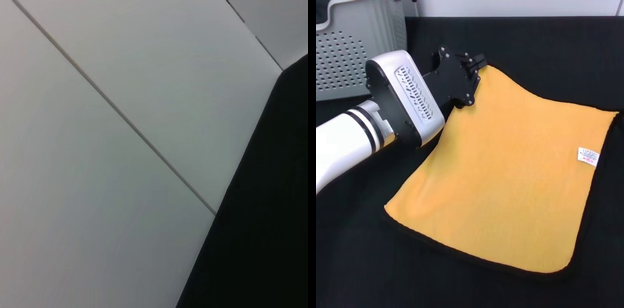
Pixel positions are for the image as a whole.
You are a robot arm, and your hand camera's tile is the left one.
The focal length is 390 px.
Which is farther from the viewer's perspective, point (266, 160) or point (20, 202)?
point (266, 160)

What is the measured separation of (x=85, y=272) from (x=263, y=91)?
0.424 meters

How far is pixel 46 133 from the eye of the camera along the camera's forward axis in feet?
1.257

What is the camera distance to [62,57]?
0.423m

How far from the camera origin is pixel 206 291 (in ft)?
1.297

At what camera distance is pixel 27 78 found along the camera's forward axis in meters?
0.391

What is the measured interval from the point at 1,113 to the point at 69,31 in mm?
136

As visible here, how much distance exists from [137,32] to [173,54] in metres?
0.059

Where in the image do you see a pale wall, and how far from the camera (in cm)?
(71,161), 38.9 cm

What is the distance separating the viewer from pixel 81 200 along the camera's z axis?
1.253 feet

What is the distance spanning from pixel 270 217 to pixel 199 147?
0.442 ft

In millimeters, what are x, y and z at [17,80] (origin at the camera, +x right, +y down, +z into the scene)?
(-134, -72, 384)

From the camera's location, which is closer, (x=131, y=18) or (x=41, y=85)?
(x=41, y=85)

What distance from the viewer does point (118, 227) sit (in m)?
0.397

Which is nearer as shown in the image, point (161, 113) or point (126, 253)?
point (126, 253)

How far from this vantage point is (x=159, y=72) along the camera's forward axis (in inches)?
20.00

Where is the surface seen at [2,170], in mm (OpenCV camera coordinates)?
(-135, 15, 346)

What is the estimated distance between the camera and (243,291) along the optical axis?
362mm
